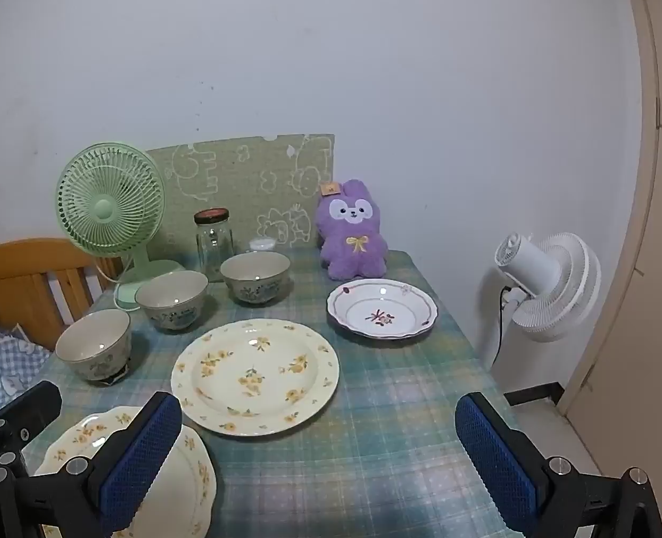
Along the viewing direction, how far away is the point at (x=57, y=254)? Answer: 26.4 inches.
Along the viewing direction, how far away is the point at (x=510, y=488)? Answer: 2.5 inches.
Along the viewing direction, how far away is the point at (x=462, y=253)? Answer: 33.1 inches.
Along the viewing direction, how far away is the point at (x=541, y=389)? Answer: 46.4 inches.
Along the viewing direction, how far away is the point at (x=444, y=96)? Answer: 26.2 inches.
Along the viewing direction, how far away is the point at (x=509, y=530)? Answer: 7.9 inches.
